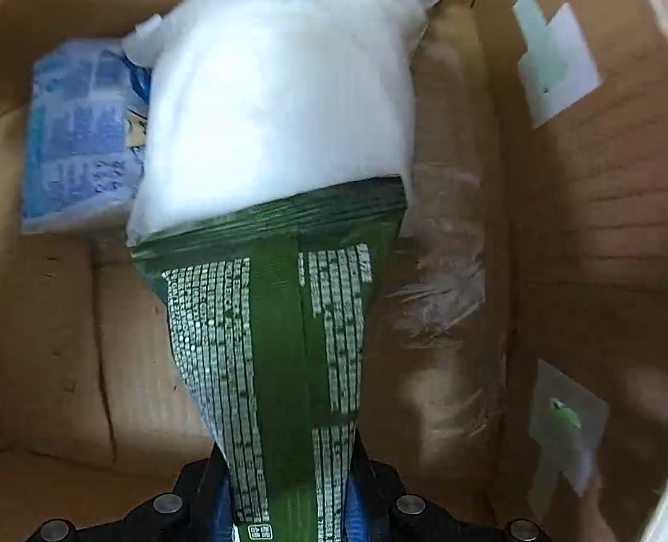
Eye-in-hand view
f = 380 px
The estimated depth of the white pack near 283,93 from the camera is 9.4 cm.
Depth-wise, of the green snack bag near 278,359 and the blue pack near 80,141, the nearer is the green snack bag.
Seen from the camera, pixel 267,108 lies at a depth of 9.5 cm.
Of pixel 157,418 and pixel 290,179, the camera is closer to pixel 290,179.
